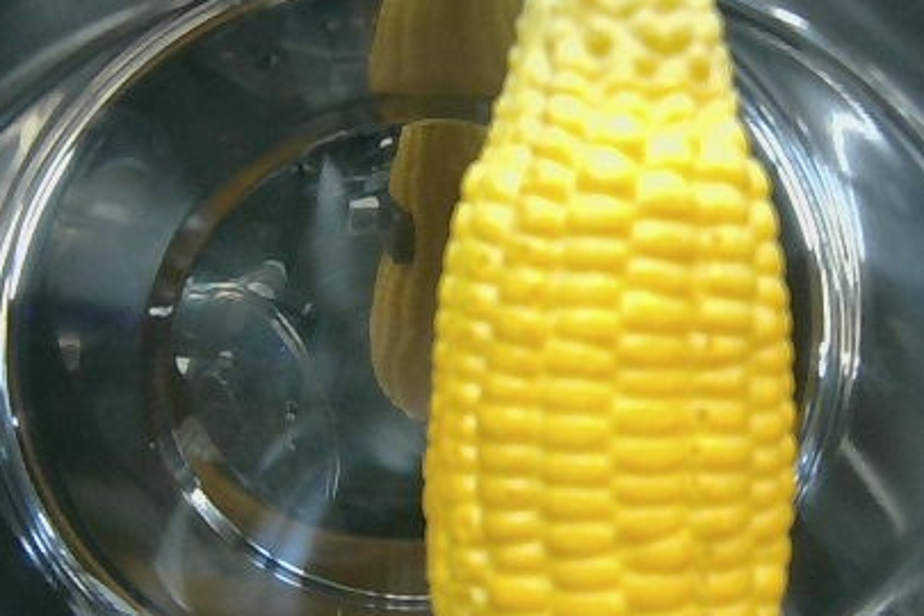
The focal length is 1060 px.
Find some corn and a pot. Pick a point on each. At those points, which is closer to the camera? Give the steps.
Corn: at (608, 468), depth ~ 11.1 cm
Pot: at (96, 462), depth ~ 25.0 cm
Depths: 11.1 < 25.0
Closer to the camera: corn
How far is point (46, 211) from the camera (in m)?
0.22
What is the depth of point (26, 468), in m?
0.24
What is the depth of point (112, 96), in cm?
21.1
